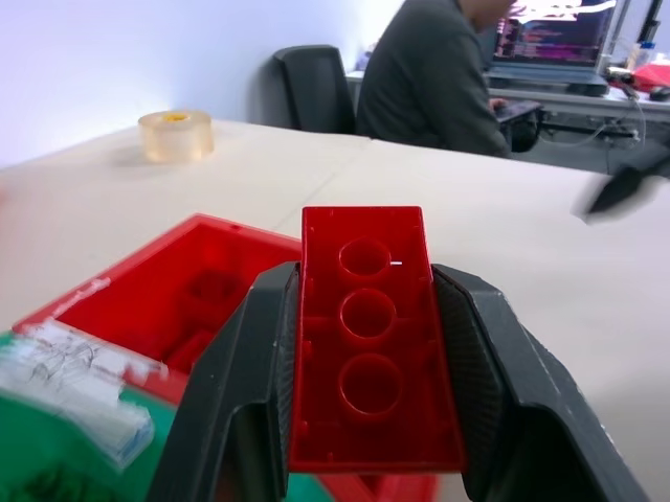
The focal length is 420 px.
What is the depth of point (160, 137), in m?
0.62
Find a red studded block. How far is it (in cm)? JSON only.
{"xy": [371, 344], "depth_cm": 8.4}
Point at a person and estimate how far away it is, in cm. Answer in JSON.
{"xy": [440, 73], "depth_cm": 85.0}
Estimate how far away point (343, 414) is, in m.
0.08
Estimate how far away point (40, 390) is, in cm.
15.6
